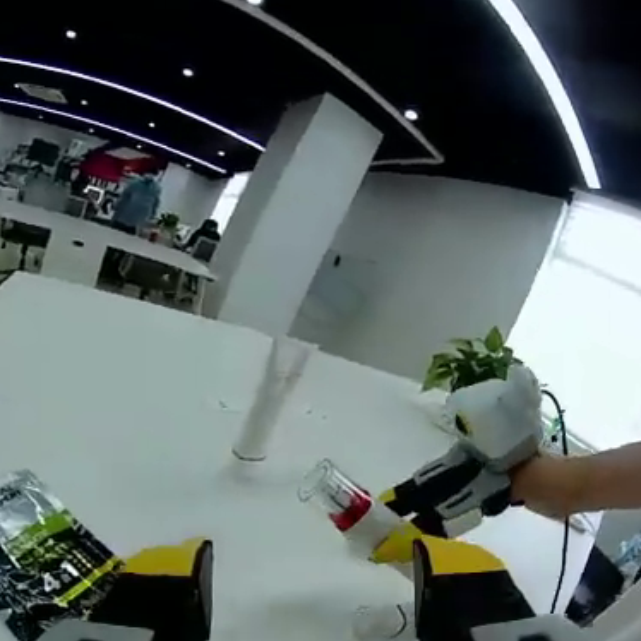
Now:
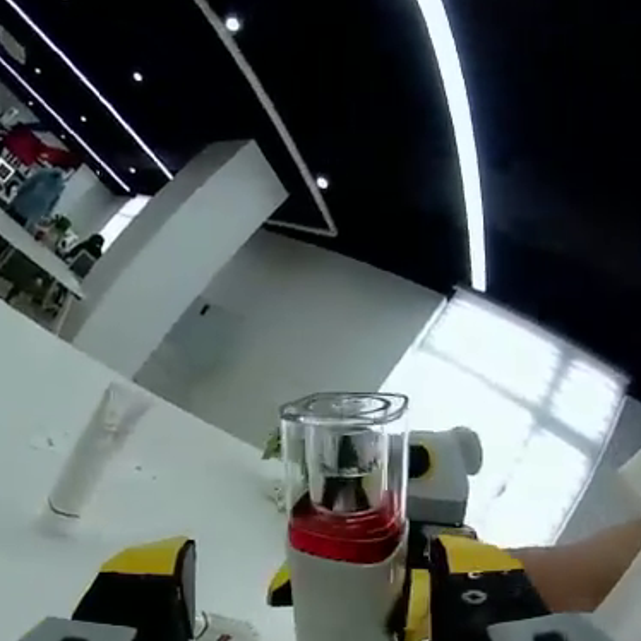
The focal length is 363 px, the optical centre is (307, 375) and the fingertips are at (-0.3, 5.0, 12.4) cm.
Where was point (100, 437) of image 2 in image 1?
[274, 384]
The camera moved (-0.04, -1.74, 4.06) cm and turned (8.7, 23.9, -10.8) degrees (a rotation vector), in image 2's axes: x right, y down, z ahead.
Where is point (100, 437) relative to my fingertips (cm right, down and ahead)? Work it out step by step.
In image 1: (274, 384)
Lens distortion: too large to triangulate
Depth by eye ≈ 30.6 cm
Right of the camera ≈ -20.0 cm
Down from the camera ≈ 6.1 cm
Offset = (right, down, depth) − fingertips = (-20.0, 6.1, 30.6) − (-0.3, 5.0, 12.4) = (-19.7, 1.1, 18.2) cm
Would closing now pinch that exact spot? no
